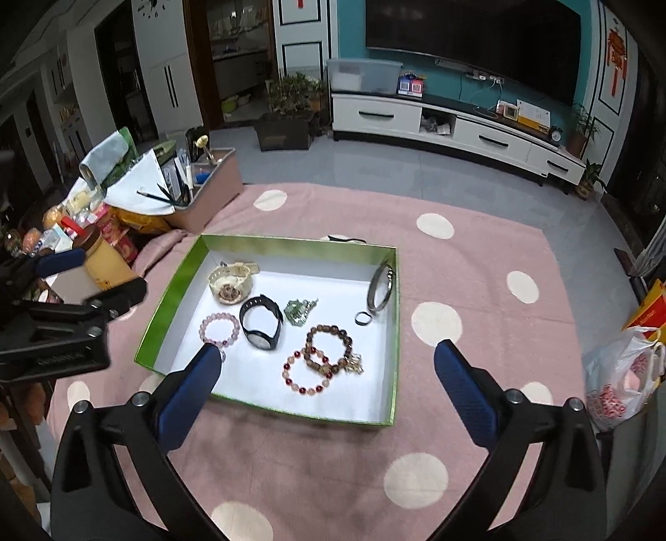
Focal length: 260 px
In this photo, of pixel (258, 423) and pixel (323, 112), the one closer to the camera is pixel (258, 423).
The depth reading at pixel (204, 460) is 8.2 in.
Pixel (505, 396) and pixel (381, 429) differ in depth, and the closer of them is pixel (505, 396).
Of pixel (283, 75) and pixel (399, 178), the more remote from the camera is pixel (283, 75).
